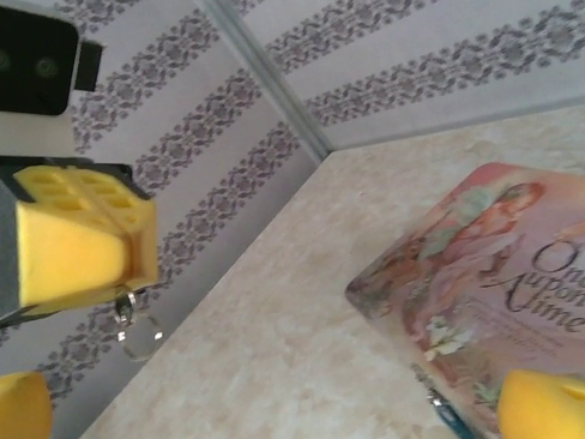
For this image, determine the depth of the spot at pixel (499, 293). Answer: 0.309 metres or so.
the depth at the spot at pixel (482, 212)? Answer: Maybe 0.377 metres.
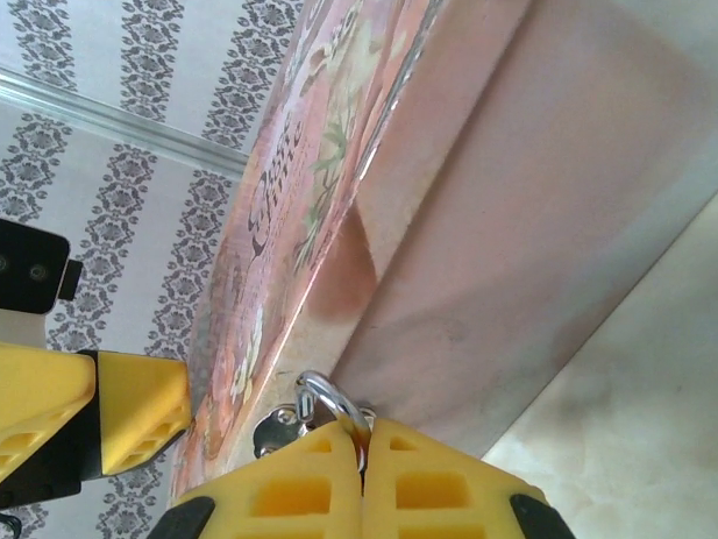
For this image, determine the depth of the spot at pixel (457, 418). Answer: 0.136 metres or so.
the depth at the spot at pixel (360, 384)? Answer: Maybe 0.117 metres.
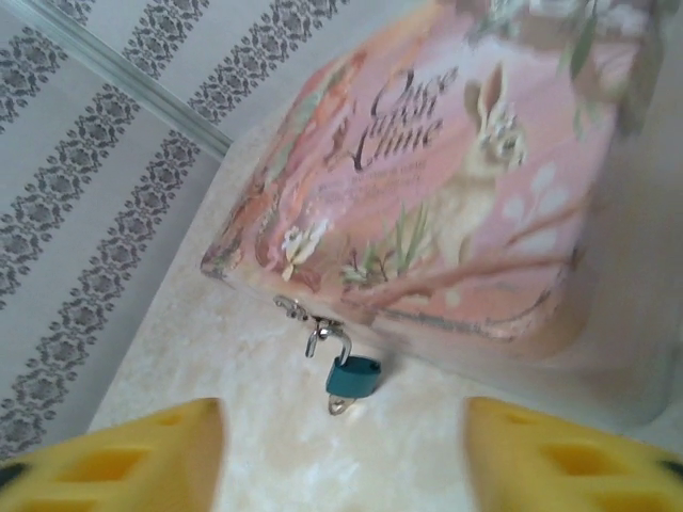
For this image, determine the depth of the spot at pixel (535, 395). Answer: 0.153 metres or so.
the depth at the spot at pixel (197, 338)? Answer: Maybe 0.455 metres.
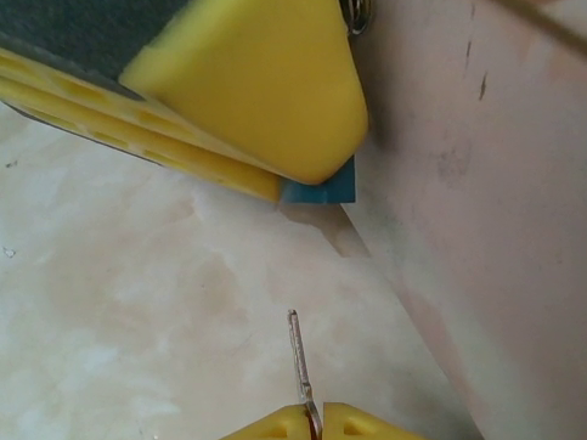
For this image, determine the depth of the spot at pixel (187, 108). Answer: 0.064 metres or so.
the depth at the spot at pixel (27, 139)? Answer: Maybe 0.243 metres.
